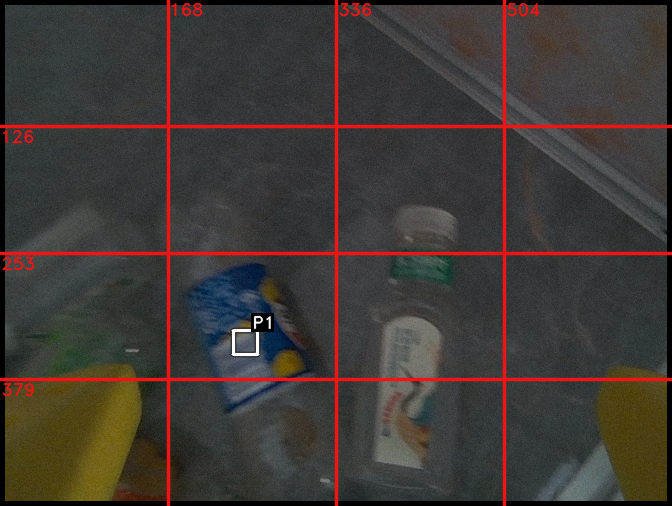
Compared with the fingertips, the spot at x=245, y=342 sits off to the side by 2.8 inches to the left.
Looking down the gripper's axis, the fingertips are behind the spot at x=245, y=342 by 5.4 inches.
